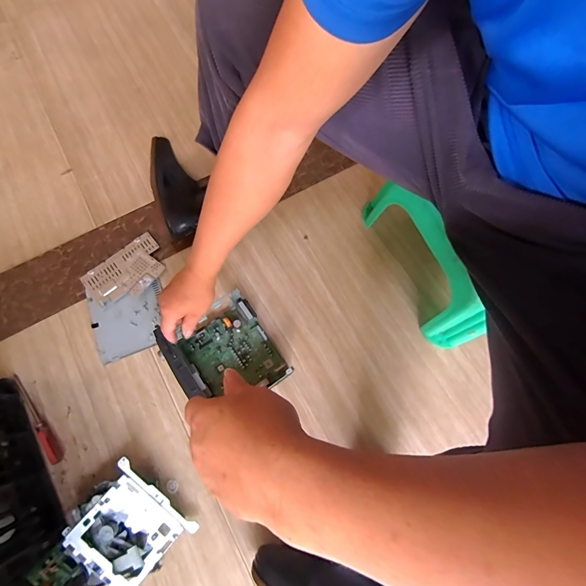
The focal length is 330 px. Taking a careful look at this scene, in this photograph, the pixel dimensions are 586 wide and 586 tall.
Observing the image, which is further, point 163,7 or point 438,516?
point 163,7

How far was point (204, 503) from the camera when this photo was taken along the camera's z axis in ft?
1.960

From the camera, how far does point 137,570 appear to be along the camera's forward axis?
1.757 ft

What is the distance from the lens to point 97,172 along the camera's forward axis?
30.66 inches

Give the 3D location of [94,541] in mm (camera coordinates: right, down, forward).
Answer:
(-337, 418, 542)

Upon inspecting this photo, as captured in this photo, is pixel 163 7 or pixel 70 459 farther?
pixel 163 7

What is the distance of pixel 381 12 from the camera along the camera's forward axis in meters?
0.235

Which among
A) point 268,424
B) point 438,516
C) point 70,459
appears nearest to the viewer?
point 438,516

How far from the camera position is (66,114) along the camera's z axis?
32.91 inches

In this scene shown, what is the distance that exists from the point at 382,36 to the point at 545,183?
208 mm

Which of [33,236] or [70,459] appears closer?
[70,459]

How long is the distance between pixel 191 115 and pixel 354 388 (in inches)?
31.03

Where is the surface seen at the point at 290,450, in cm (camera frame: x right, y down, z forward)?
(-0.2, 8.9, 18.8)

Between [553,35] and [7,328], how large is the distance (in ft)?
3.068

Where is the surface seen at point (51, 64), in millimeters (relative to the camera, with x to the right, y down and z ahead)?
(-706, -669, 888)

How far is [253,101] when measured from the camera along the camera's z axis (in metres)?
0.329

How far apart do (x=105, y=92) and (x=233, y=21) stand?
0.782 metres

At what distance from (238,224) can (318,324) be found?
1.092 ft

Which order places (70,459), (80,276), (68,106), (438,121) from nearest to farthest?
(438,121), (70,459), (80,276), (68,106)

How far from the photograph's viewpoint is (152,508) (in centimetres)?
55.6

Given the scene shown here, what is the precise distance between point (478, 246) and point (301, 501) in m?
0.337

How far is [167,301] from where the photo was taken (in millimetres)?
484

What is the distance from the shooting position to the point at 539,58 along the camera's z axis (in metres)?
0.224
